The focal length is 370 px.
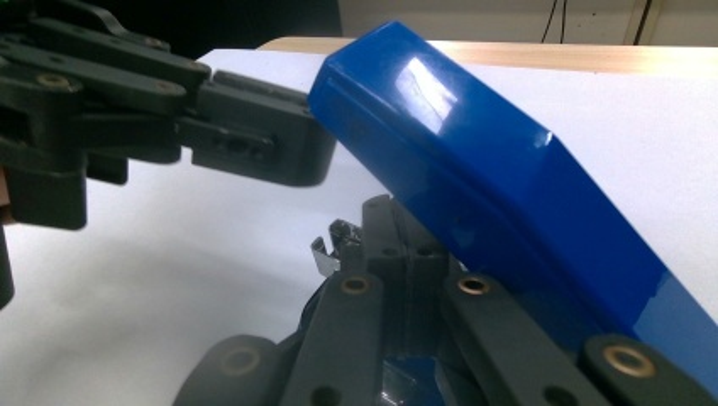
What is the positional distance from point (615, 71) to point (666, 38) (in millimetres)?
1130

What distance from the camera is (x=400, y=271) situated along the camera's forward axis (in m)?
0.075

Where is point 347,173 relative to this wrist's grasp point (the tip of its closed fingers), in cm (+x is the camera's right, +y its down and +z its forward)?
(-1.5, -2.3, 9.8)

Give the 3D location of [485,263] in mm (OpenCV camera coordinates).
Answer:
(24, 11, 69)

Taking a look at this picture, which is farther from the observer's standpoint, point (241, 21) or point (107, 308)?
point (241, 21)

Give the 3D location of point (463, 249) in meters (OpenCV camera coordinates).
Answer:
(0.020, 0.009, 0.070)

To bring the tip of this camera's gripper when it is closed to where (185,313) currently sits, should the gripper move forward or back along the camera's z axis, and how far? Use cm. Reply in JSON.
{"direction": "forward", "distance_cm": 4.6}

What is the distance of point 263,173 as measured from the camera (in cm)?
11.1

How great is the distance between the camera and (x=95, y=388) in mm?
139

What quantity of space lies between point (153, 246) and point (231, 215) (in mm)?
43

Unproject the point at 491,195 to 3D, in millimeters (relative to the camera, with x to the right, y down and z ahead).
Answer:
(23, -1, 63)

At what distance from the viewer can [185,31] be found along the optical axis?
0.800 meters

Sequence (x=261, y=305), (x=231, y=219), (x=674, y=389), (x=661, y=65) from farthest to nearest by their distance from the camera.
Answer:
(x=661, y=65), (x=231, y=219), (x=261, y=305), (x=674, y=389)

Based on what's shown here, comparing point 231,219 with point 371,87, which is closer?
point 371,87

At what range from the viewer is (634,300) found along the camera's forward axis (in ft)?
0.219

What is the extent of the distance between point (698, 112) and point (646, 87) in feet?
0.112

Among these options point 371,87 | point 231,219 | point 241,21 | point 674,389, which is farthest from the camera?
point 241,21

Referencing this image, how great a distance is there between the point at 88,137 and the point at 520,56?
0.343m

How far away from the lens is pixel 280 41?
1.607 feet

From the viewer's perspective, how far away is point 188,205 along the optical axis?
0.711 feet

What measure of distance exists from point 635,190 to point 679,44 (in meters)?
1.303

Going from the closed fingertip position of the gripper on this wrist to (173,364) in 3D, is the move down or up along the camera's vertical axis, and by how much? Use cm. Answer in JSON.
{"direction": "down", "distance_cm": 5.6}

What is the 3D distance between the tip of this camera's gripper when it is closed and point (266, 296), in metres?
0.073

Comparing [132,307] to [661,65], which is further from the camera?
[661,65]

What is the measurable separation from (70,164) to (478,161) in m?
0.086

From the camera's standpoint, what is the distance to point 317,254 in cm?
10.2

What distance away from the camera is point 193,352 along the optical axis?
0.143 metres
